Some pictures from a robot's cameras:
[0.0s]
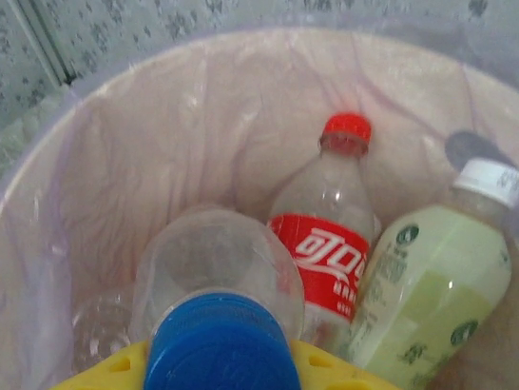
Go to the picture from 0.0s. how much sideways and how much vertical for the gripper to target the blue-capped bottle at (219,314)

left 0.001 m / up 0.028 m

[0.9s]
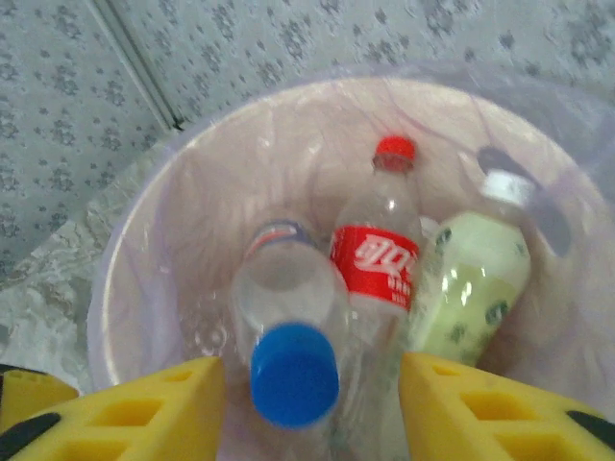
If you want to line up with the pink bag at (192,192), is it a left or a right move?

left

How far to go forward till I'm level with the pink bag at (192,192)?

roughly 0.173 m

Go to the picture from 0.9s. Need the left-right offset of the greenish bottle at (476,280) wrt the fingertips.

right 0.094 m

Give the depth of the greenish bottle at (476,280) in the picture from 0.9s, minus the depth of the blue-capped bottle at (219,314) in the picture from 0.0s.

0.142 m

